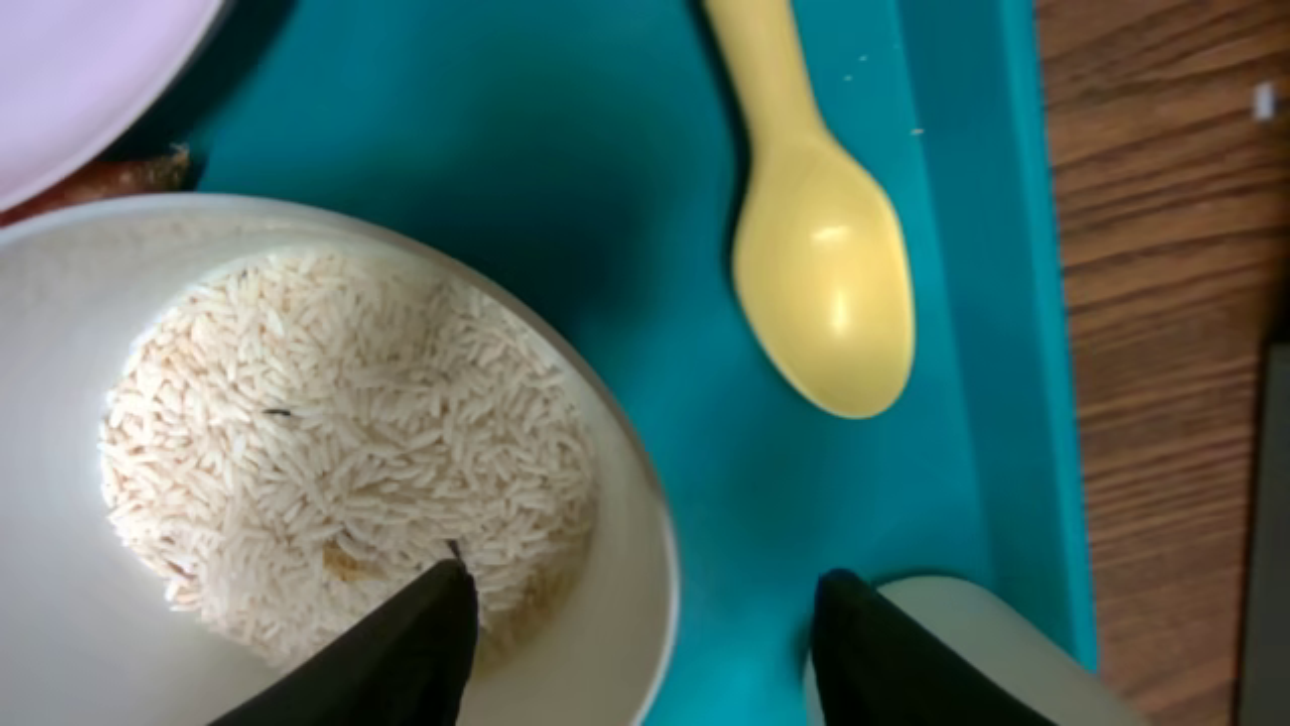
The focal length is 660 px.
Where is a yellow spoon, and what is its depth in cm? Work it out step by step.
Pixel: (819, 263)
Endpoints: (740, 214), (888, 198)
Apparent size = sqrt((888 - 740)^2 + (214 - 198)^2) = 149 px
Actual size ≈ 2.8 cm
Depth = focal length * actual size / apparent size = 660 * 2.8 / 149 = 12.4 cm
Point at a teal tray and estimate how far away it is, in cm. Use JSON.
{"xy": [504, 122], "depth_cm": 12.0}
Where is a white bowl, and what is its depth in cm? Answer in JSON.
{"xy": [49, 283], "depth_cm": 9.3}
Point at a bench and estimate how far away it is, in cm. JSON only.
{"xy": [1168, 303], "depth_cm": 14.6}
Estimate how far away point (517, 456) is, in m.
0.13
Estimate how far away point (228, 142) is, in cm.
11.8
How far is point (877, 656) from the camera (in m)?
0.07
